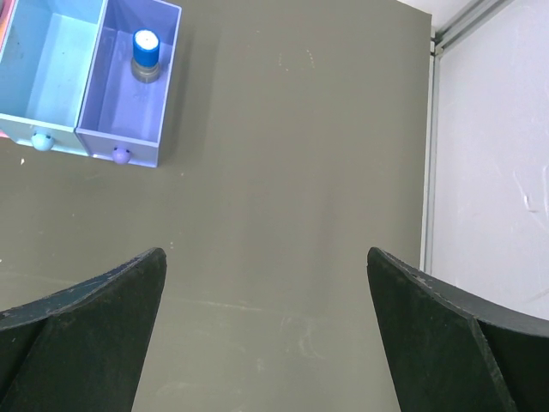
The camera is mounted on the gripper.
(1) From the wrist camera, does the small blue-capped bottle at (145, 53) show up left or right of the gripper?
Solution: left
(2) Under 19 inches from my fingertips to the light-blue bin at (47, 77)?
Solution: yes
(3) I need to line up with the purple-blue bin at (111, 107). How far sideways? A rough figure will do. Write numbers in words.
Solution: left seven inches
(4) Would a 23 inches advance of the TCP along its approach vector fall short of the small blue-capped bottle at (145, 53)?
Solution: no
